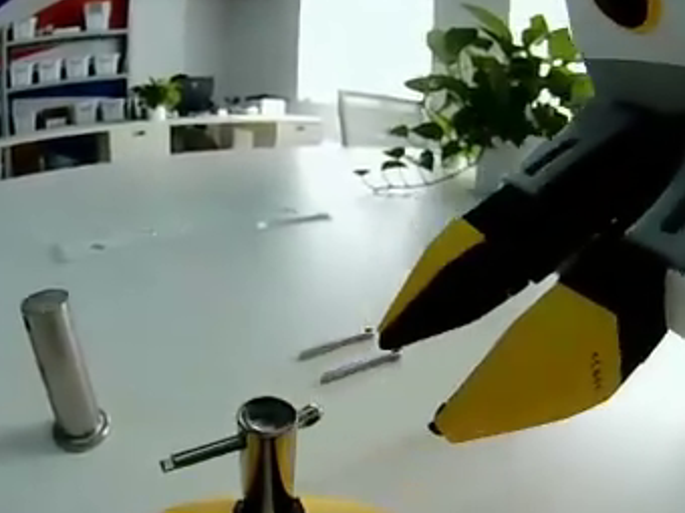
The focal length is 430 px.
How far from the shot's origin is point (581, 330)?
3.56 inches

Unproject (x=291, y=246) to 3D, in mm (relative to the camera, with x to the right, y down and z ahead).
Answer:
(-46, -9, 386)

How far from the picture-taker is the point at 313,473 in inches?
5.86

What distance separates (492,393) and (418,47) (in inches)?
134.55

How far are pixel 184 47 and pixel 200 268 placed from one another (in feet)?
18.20

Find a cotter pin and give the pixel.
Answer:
(210, 451)

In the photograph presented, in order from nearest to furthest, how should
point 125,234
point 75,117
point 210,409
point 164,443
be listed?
point 164,443
point 210,409
point 125,234
point 75,117

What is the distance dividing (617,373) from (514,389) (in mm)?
29

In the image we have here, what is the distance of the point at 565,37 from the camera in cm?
59.5

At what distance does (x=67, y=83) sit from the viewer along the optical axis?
153.04 inches

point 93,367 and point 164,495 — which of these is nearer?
point 164,495

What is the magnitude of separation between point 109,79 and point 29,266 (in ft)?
16.69

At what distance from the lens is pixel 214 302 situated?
0.27 meters

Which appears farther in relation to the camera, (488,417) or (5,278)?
(5,278)

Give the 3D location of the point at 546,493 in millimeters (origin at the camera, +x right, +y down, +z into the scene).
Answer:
(93, 95, 147)

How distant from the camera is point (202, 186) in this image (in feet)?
1.98

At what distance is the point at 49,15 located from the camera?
371.4 cm

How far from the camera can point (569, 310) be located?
9.2 cm
